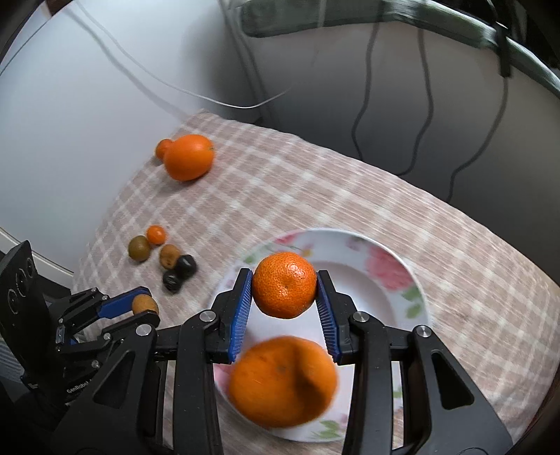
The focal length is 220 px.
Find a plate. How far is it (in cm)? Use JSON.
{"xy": [382, 277], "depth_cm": 15.5}
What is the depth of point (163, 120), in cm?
34.8
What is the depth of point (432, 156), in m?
0.281
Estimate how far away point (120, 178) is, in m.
0.329
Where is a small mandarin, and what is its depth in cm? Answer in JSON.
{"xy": [284, 284], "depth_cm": 10.4}
